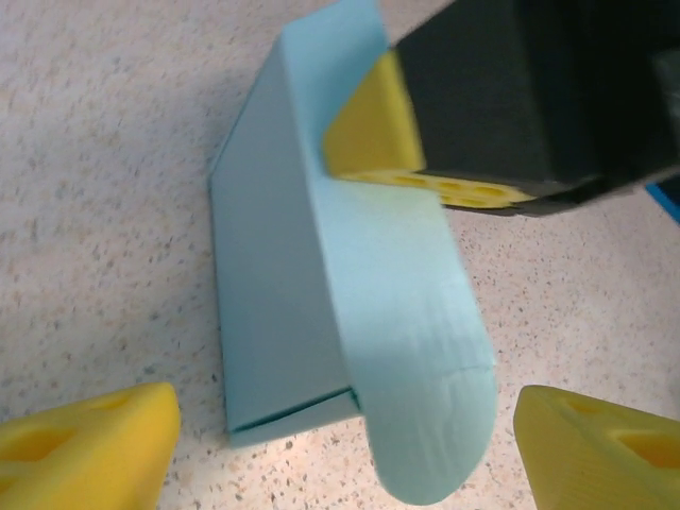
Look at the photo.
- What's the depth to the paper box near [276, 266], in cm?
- 15.7 cm.
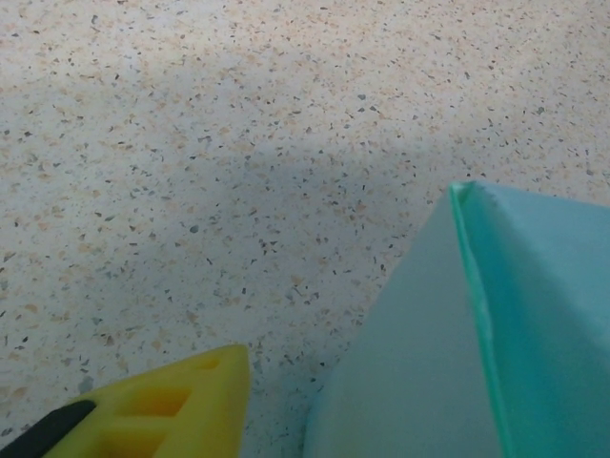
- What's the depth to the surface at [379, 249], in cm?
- 15.6 cm.
